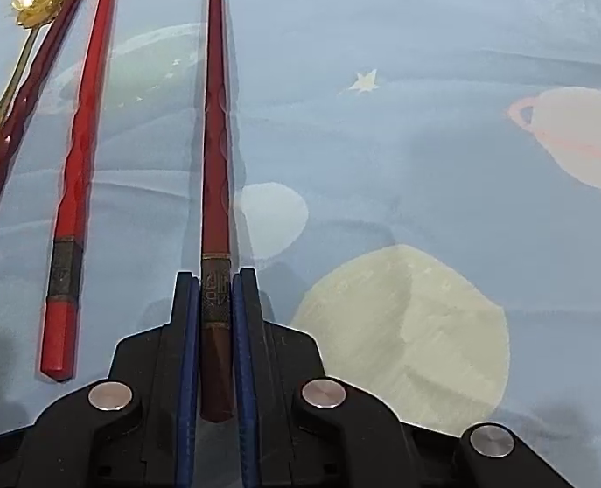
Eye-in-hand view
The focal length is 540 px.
| viewer distance to the surface at (262,40) (inches) | 7.1 |
| estimated depth of the surface at (269,351) (inches) | 3.7 |
| the surface at (36,103) camera depth (inches) | 6.9 |
| the surface at (425,365) camera distance (inches) | 4.8 |
| the surface at (468,181) distance from viewpoint (inches) | 5.7 |
| the surface at (21,402) range from camera (inches) | 4.8 |
| the surface at (121,87) distance to camera (inches) | 6.9 |
| measured distance the surface at (262,40) to the surface at (425,365) (inches) | 4.8 |
